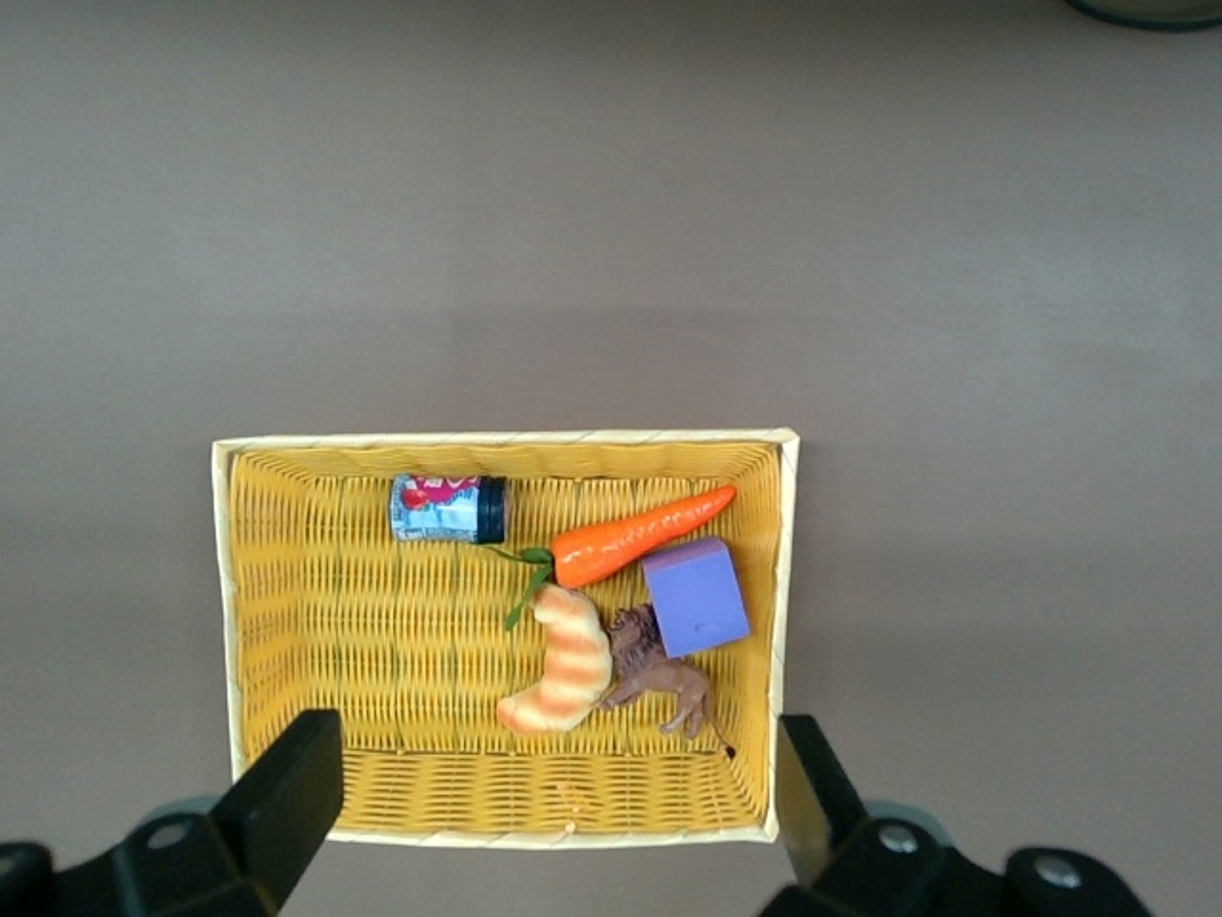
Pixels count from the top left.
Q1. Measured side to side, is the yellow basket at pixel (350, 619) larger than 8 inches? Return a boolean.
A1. true

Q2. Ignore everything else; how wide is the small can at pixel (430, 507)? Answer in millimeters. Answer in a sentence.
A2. Edge to edge, the small can at pixel (430, 507) spans 42 millimeters.

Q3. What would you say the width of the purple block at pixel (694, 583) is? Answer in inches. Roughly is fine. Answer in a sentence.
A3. The purple block at pixel (694, 583) is roughly 2 inches across.

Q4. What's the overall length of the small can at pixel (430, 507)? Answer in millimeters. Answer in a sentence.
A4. The maximum extent of the small can at pixel (430, 507) is roughly 80 millimeters.

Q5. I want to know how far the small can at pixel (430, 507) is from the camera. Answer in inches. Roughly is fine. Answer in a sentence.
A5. The distance between the lens and the small can at pixel (430, 507) is 20 inches.

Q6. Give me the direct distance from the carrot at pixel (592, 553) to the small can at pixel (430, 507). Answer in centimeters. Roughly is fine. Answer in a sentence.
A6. The vector from the carrot at pixel (592, 553) to the small can at pixel (430, 507) has a length of 12 centimeters.

